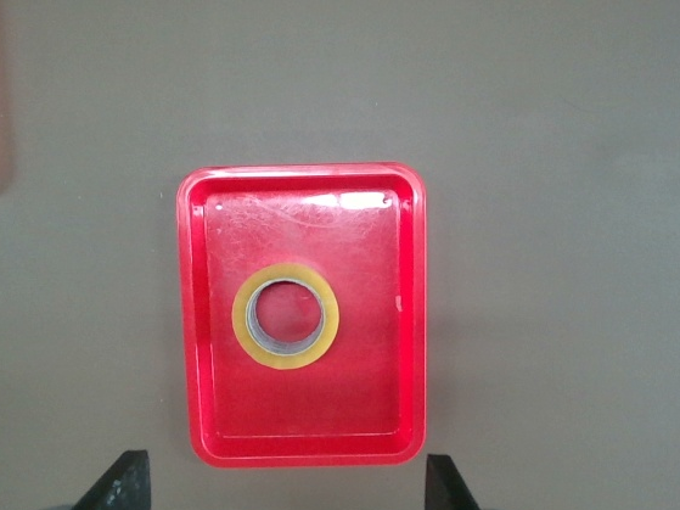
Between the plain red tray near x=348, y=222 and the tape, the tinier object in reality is the tape.
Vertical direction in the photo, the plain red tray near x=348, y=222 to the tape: down.
